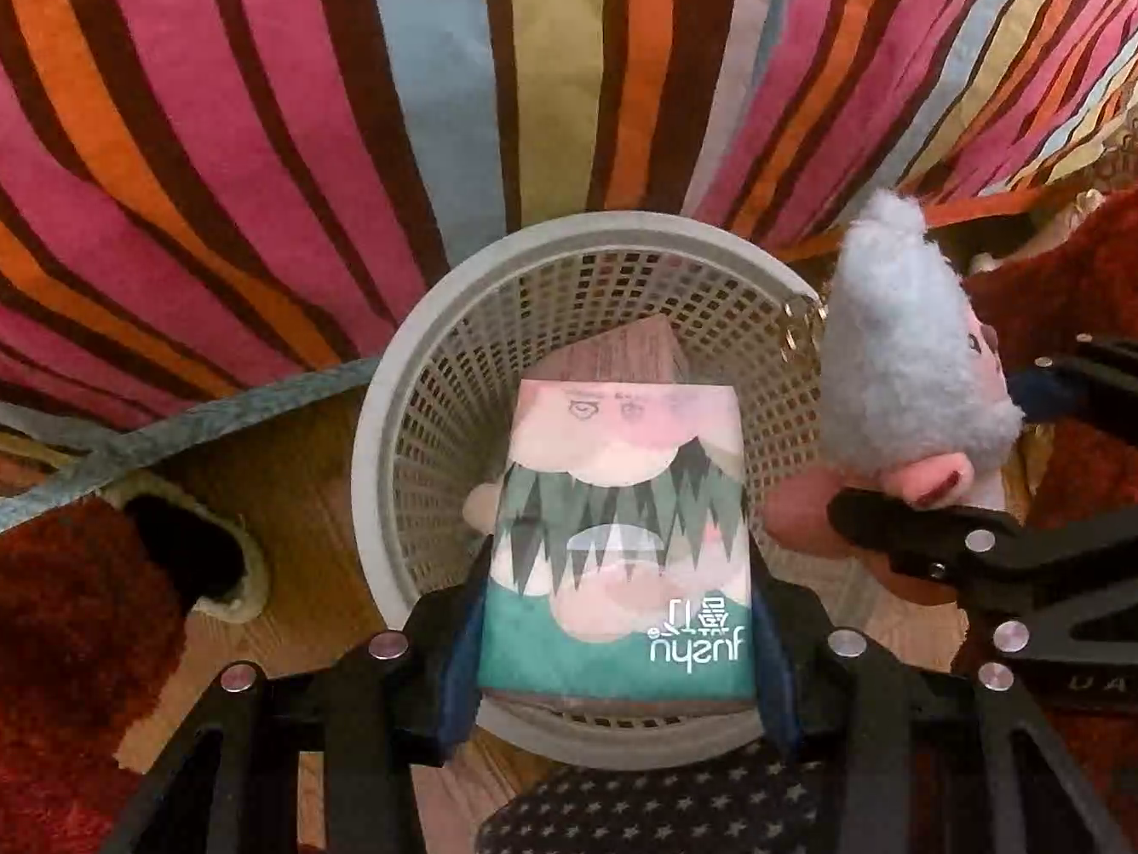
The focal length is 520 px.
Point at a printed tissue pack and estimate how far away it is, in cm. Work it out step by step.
Pixel: (618, 577)
Endpoints: (493, 544), (748, 551)
Size in the image = √((748 - 493)² + (551 - 544)²) = 255 px
Physical size ≈ 4.8 cm
Distance = focal length · physical size / size in the image = 520 · 4.8 / 255 = 9.8 cm
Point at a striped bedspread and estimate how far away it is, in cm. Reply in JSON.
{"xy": [231, 108], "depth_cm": 9.5}
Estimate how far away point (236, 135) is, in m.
0.103
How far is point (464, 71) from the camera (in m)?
0.126
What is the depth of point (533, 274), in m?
0.224
